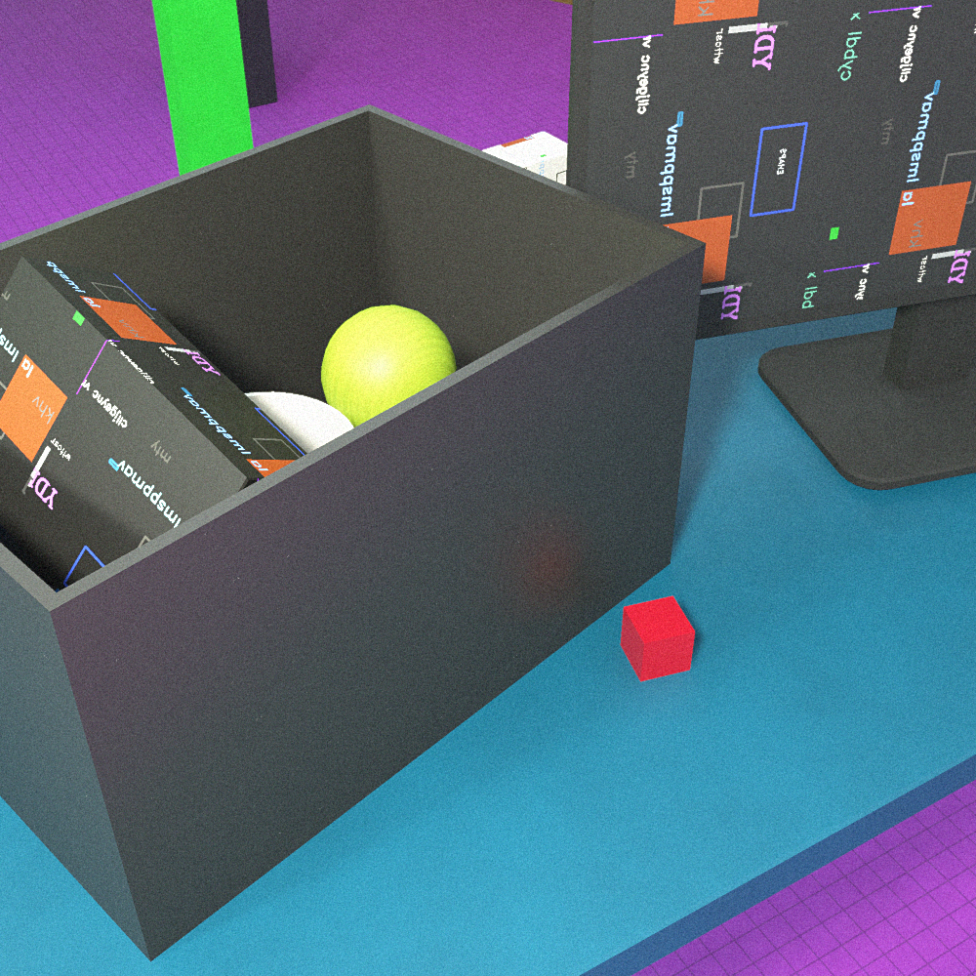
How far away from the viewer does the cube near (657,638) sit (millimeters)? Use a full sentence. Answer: The estimated depth of the cube near (657,638) from the camera is 718 mm.
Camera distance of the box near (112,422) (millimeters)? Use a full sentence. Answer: The depth at the box near (112,422) is 557 mm.
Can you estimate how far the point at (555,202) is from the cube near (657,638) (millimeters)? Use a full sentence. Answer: From the cube near (657,638) to the point at (555,202) it is 247 mm.
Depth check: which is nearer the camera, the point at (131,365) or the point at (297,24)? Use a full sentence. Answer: Looking at the point at (131,365) and the point at (297,24), what sits nearer the lens is the point at (131,365).
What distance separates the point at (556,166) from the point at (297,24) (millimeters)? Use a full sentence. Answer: The straight-line distance between the point at (556,166) and the point at (297,24) is 3550 mm.
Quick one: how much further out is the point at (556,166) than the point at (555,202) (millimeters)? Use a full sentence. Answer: The distance from the camera to the point at (556,166) exceeds that to the point at (555,202) by 173 mm.
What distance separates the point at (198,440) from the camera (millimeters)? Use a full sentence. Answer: The distance between the lens and the point at (198,440) is 535 mm.
